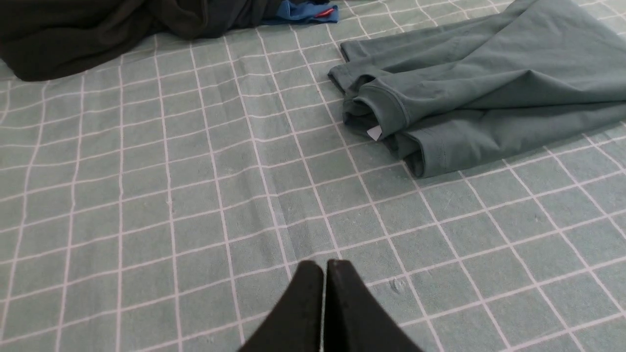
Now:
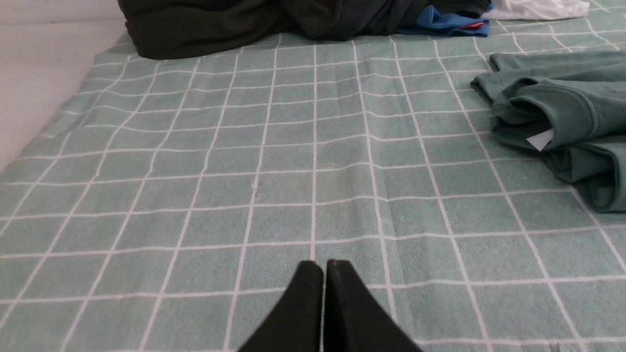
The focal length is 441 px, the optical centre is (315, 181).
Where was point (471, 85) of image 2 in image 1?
[328, 76]
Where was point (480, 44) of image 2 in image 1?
[332, 30]
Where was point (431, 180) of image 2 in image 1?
[306, 171]
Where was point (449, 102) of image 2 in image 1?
[313, 96]
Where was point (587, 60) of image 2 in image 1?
[414, 39]
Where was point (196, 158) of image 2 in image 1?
[111, 184]
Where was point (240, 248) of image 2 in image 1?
[171, 258]
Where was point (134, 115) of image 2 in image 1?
[38, 149]
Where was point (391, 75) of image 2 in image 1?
[263, 72]
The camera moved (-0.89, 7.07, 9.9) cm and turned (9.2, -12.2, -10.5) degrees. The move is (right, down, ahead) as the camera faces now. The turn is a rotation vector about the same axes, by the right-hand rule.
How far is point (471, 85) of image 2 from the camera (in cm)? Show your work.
Same point in image 1: (328, 76)
Lens distortion: small
Without the rotation = (328, 76) rotated by (-9.2, 12.2, 10.5) degrees = (435, 159)
Disparity in y = 159 - 85 = 74 px
Pixels from centre = 159 - 181 = -22 px
Depth = (focal length * move down - pixels from centre * move ahead) / disparity = (441 * 7.07 - (-22) * 9.9) / 74 = (3117.87 - (-217.8)) / 74 = 3335.67 / 74 = 45.1 cm
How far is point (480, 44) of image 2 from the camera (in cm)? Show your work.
Same point in image 1: (332, 30)
Lens distortion: small
Without the rotation = (332, 30) rotated by (-9.2, 12.2, 10.5) degrees = (446, 116)
Disparity in y = 116 - 44 = 72 px
Pixels from centre = 116 - 181 = -65 px
Depth = (focal length * move down - pixels from centre * move ahead) / disparity = (441 * 7.07 - (-65) * 9.9) / 72 = (3117.87 - (-643.5)) / 72 = 3761.37 / 72 = 52.2 cm
